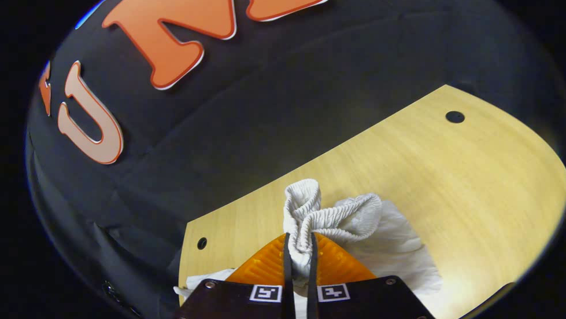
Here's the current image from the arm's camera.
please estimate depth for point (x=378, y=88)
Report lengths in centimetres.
Roughly 31.3 centimetres.

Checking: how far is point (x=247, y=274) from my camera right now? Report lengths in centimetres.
Roughly 7.1 centimetres.

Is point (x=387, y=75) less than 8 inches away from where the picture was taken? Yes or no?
No.

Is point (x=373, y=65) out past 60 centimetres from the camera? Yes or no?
No.

